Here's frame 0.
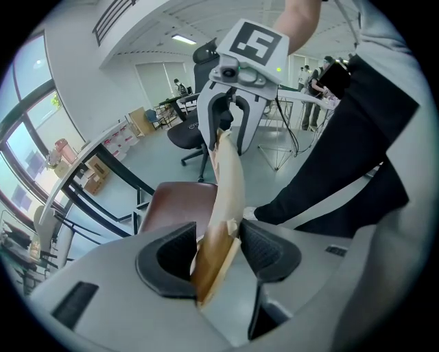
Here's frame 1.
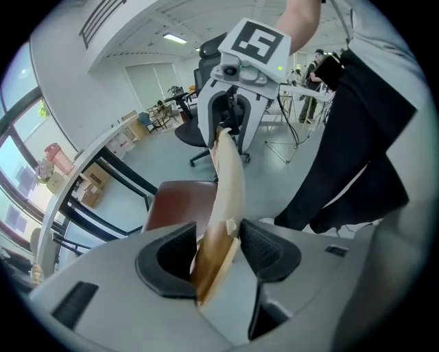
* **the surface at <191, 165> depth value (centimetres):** 118.3
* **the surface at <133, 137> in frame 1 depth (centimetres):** 234.6
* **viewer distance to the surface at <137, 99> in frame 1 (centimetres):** 237.8
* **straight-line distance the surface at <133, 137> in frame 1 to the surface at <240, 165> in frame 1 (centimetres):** 341.7
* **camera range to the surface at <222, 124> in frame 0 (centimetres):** 84.5
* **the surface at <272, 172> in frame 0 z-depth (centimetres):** 94.4
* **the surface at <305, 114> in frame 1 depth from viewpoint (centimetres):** 152.7
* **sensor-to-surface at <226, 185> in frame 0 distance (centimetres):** 9.9
